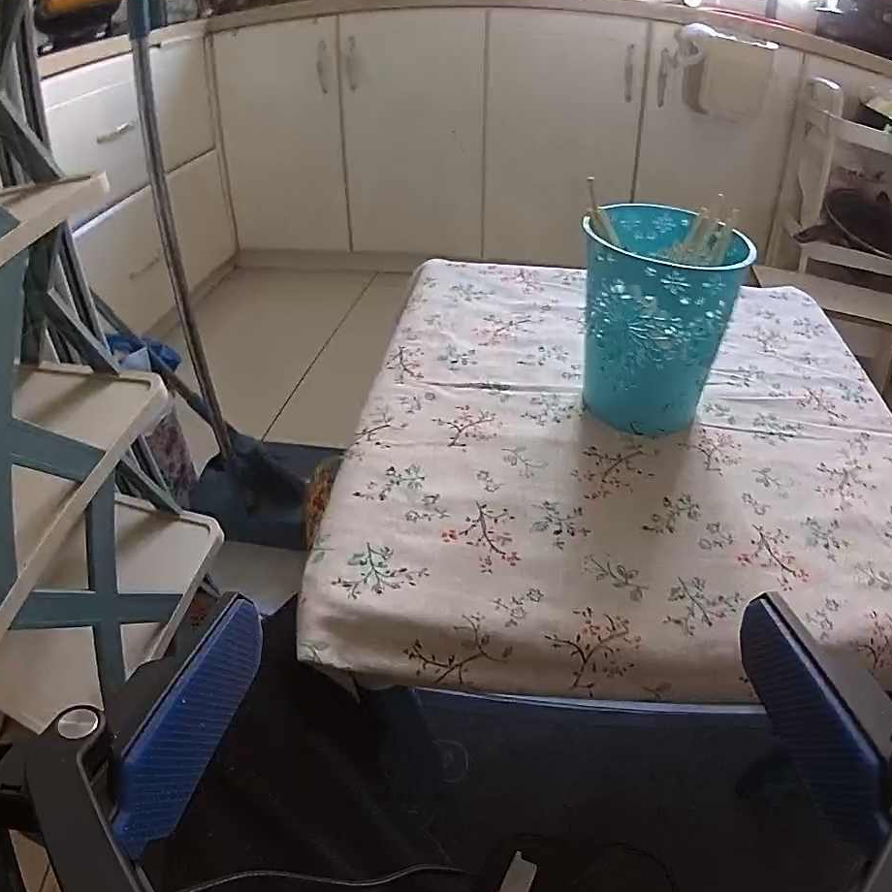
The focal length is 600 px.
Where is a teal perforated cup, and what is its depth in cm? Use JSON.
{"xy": [654, 323], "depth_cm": 41.7}
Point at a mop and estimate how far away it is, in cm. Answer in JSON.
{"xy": [256, 485], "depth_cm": 88.8}
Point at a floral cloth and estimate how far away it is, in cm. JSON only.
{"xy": [503, 542], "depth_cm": 39.5}
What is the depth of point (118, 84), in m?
0.95
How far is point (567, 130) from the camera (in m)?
1.31
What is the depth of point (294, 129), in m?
1.38
